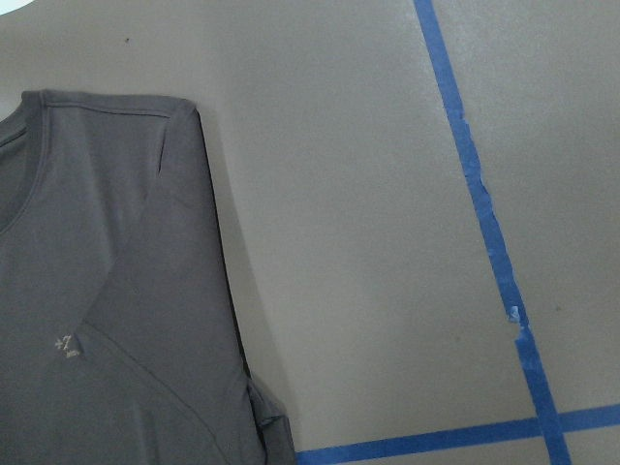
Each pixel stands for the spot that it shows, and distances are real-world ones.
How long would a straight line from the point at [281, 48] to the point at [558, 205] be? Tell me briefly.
Estimated: 202 mm.
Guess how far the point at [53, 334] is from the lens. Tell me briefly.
Looks like 346 mm.
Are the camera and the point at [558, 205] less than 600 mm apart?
Yep.
